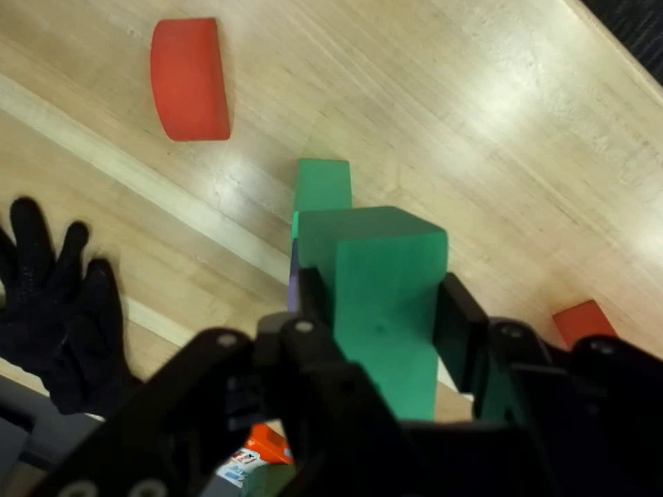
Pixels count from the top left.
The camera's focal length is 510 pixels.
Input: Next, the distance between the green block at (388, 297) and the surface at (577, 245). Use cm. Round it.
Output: 31cm
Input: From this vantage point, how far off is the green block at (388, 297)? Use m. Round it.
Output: 0.15m
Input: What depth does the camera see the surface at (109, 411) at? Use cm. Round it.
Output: 51cm
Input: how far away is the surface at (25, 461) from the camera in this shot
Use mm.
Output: 2454mm
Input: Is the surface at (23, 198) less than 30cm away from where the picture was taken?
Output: no
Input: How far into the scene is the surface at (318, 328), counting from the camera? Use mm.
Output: 125mm
